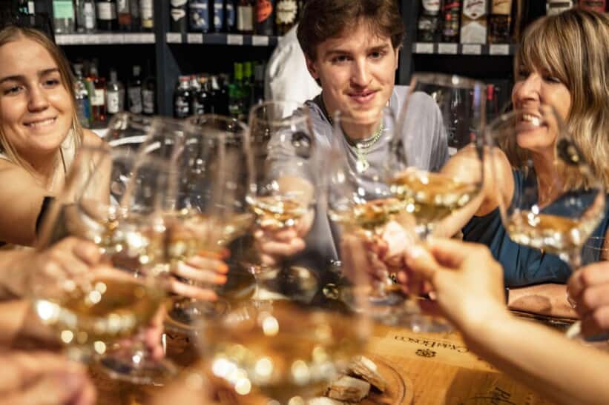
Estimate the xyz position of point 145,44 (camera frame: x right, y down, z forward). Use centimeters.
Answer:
(-93, -93, 356)

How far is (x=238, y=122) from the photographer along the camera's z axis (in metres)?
1.23

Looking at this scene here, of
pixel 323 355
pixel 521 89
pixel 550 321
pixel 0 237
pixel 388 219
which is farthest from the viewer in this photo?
pixel 521 89

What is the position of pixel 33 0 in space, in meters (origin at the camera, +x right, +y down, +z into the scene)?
(-1.28, -0.96, 2.88)

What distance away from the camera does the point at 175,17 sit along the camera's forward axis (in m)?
3.17

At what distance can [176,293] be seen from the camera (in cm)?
90

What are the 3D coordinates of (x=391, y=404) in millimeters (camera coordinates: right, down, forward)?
(128, 299, 899)

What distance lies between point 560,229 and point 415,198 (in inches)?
9.1

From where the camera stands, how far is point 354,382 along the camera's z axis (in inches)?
36.1

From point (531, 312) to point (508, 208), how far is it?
0.36 meters

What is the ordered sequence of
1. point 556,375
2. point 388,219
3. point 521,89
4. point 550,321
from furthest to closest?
point 521,89, point 550,321, point 388,219, point 556,375

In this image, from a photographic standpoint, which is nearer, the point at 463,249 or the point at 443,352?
the point at 463,249

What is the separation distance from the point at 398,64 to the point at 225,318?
2617mm

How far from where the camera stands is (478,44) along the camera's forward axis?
2.80 metres

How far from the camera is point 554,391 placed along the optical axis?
77 centimetres

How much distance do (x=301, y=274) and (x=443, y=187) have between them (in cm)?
45

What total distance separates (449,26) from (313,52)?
1121 millimetres

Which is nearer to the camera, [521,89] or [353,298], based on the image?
[353,298]

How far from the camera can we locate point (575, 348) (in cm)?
77

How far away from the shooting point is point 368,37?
6.24ft

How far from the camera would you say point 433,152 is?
112 cm

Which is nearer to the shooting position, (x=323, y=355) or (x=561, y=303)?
(x=323, y=355)

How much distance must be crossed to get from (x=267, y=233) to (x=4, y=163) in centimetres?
120
